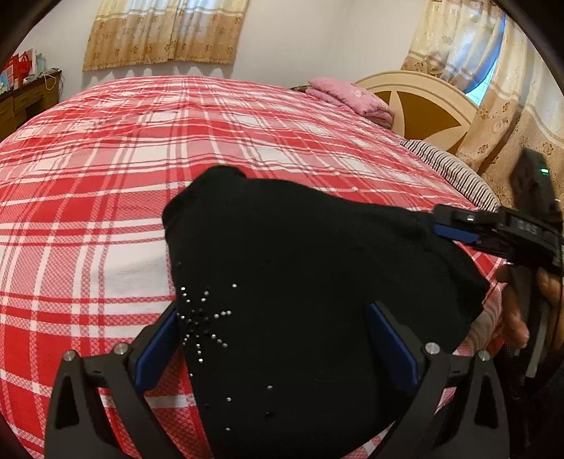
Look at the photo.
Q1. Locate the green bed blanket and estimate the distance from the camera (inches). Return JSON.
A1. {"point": null, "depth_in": null}

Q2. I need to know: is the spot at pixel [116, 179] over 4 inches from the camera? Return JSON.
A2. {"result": true}

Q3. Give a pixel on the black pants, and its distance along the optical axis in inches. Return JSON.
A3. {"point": [300, 282], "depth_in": 4.6}

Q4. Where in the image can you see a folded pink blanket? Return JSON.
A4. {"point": [353, 99]}

